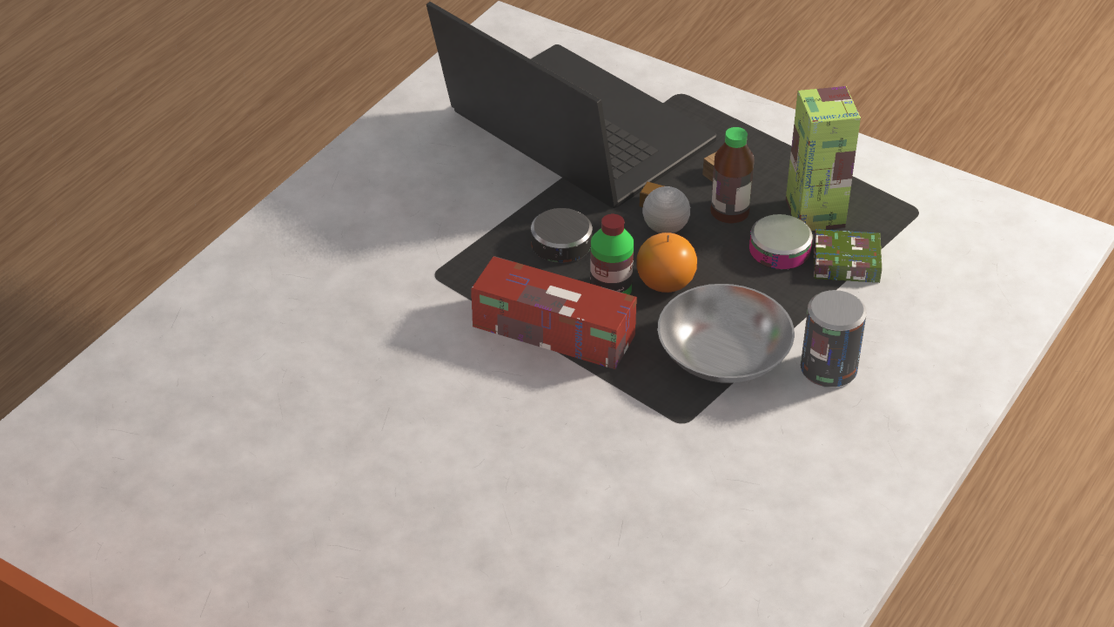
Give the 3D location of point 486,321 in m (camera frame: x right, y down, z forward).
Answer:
(-0.093, 0.011, 2.477)

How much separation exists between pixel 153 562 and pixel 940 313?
1080 mm

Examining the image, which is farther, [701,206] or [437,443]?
[701,206]

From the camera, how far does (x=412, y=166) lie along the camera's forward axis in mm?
2746

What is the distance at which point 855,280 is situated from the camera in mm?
2562

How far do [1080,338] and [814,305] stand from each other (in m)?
1.249

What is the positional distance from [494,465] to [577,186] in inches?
21.70

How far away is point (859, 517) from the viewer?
2.255 m

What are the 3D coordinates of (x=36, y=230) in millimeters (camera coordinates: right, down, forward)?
(-1017, -162, 3656)

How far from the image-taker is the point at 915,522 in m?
2.249

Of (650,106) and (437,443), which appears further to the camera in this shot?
(650,106)

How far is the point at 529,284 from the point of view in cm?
245.3

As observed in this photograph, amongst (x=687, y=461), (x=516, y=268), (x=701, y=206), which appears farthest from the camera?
(x=701, y=206)

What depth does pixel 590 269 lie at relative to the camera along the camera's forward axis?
252.6cm

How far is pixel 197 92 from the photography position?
13.077ft

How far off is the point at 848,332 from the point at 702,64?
5.947 feet

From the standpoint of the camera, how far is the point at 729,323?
249.1cm

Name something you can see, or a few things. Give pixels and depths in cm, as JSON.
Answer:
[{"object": "laptop", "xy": [564, 111], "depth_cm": 259.0}, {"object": "box", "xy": [553, 312], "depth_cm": 241.5}]
